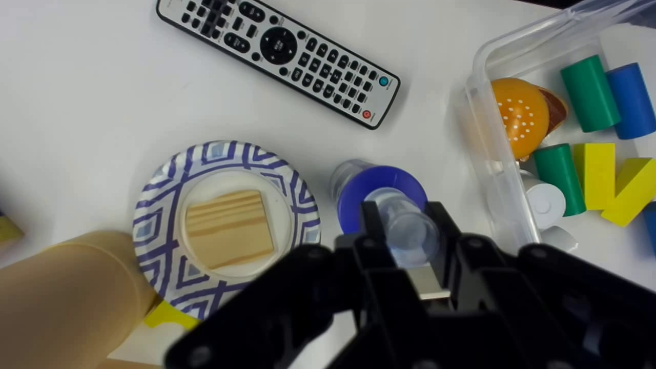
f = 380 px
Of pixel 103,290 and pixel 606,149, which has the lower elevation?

pixel 606,149

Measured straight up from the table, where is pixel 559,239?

0.032 m

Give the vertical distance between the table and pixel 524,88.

0.035 m

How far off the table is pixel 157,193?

0.038 m

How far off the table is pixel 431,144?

0.000 m

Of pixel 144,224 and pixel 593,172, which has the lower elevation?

pixel 593,172

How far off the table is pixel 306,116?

0.000 m

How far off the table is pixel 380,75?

0.021 m

